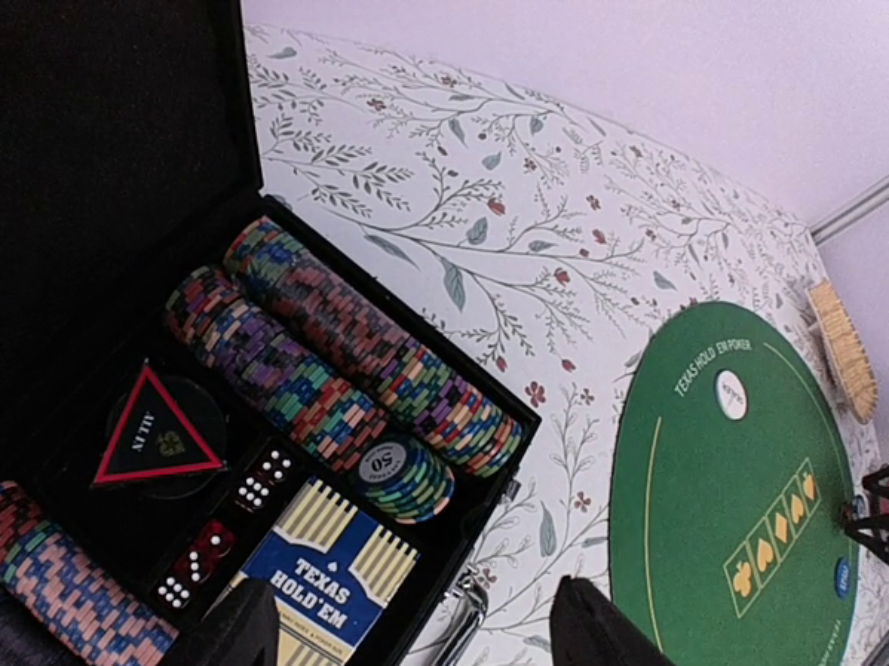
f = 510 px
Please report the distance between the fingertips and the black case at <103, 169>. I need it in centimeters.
19.8cm
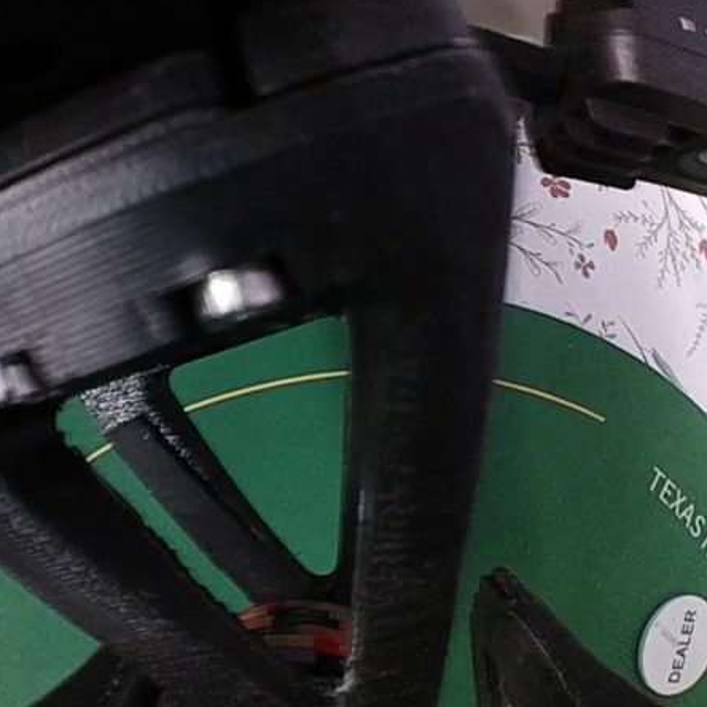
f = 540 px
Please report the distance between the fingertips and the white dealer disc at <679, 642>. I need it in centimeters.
20.0cm
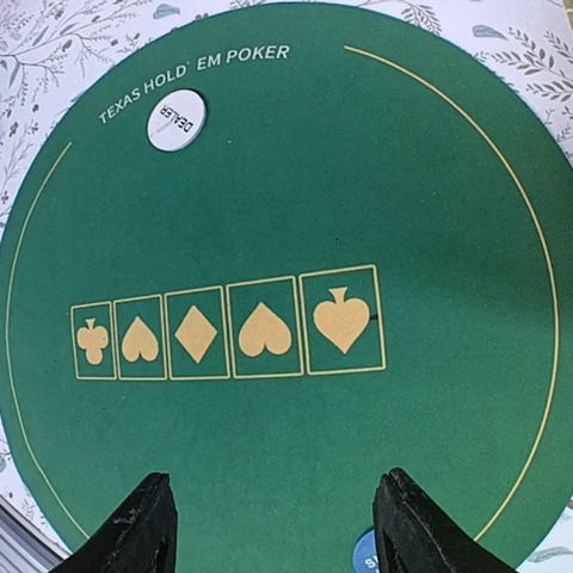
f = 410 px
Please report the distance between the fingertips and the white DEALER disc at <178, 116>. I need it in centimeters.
24.7cm
